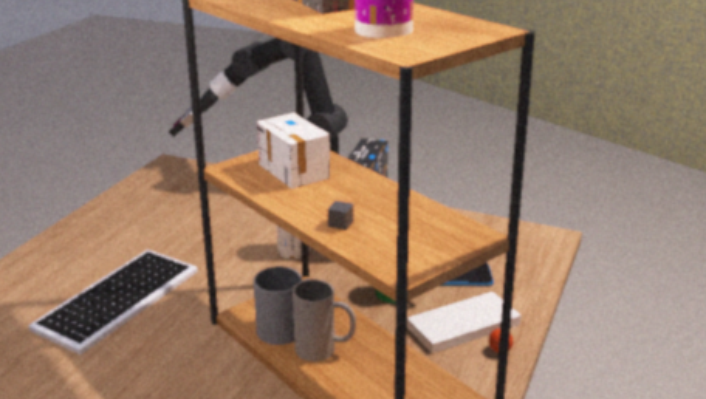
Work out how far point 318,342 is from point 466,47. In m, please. 0.58 m
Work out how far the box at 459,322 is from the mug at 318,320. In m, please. 0.26 m
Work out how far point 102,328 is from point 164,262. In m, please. 0.22 m
